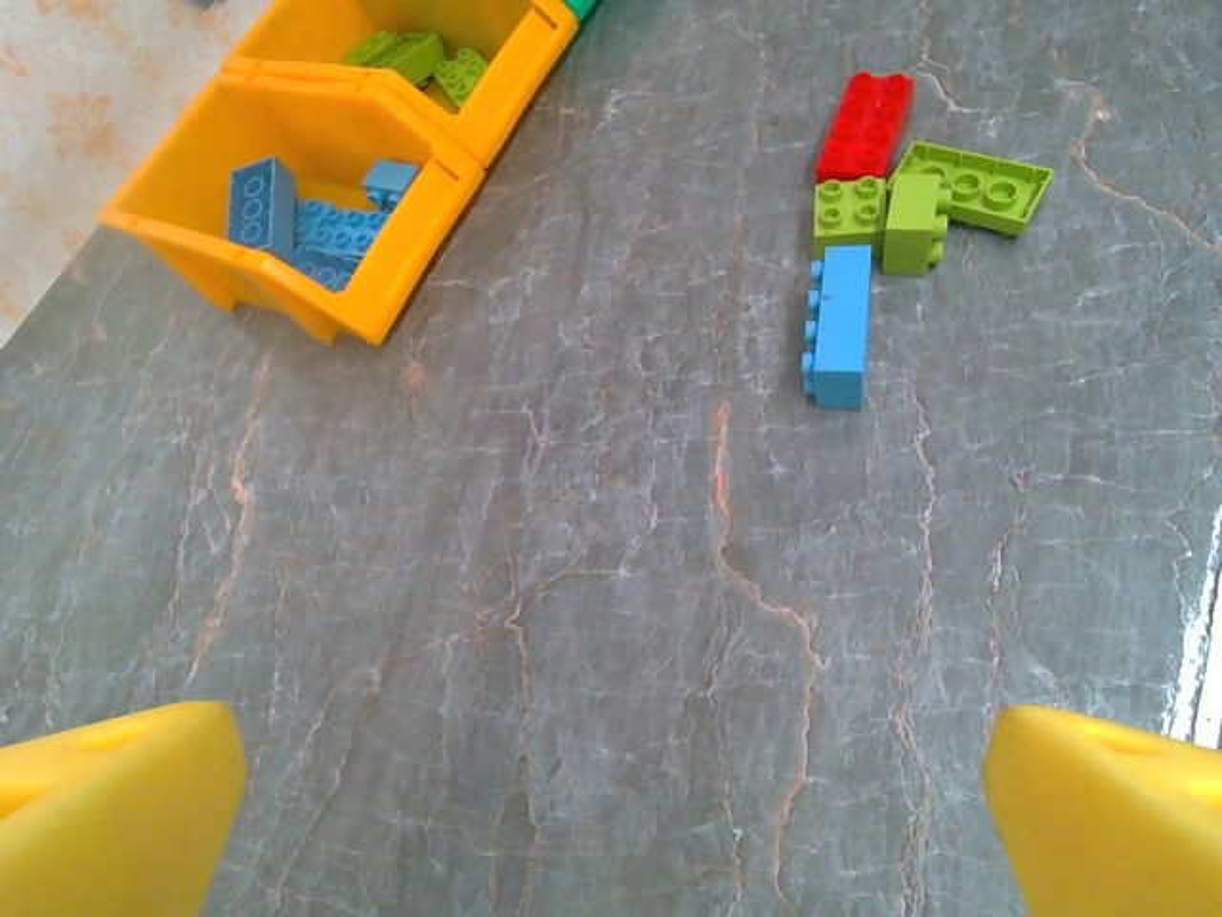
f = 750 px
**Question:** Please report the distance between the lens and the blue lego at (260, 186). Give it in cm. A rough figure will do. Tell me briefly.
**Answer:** From where the picture was taken, the blue lego at (260, 186) is about 43 centimetres away.

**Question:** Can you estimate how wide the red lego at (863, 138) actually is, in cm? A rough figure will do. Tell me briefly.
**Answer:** The breadth of the red lego at (863, 138) is about 3 centimetres.

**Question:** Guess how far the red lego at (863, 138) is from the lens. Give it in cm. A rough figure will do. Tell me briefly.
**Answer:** The red lego at (863, 138) appears at a camera distance of 36 centimetres.

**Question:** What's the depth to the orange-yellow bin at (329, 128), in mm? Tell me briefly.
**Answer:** The distance from the camera to the orange-yellow bin at (329, 128) is 434 millimetres.

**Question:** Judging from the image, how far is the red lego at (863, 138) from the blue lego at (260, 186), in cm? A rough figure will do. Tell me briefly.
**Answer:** Going straight from the red lego at (863, 138) to the blue lego at (260, 186) covers 33 centimetres.

